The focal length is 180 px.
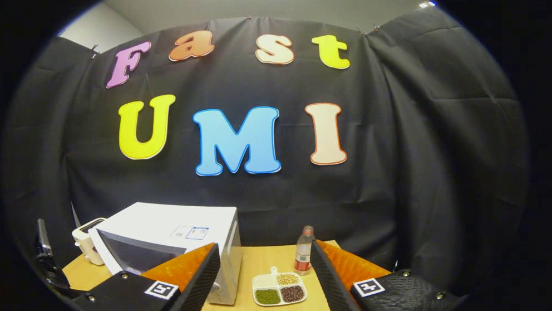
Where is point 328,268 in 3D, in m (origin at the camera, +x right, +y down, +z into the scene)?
(0.036, 0.082, 0.090)

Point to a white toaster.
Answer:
(86, 235)

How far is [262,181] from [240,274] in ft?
1.344

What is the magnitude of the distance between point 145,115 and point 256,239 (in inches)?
31.20

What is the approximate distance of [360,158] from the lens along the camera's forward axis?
723 mm

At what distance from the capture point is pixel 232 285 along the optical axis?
13.49 inches

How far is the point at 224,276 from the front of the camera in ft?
0.969

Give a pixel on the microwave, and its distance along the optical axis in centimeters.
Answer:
(178, 223), 40.3 centimeters

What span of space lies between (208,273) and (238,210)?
612 mm

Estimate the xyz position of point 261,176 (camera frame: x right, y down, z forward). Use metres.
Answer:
(-0.057, 0.095, 0.688)

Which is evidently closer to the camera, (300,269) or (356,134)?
(300,269)

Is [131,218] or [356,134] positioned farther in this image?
[356,134]

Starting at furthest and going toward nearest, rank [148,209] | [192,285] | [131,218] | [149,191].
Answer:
[149,191] → [148,209] → [131,218] → [192,285]

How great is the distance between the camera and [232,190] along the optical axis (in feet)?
2.216

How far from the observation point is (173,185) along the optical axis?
64.1cm

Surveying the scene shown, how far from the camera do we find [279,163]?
695mm

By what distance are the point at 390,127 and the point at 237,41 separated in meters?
0.860

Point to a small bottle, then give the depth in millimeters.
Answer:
[302,257], 451 millimeters

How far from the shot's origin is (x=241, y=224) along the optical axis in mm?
672

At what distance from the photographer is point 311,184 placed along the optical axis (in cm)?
70.6
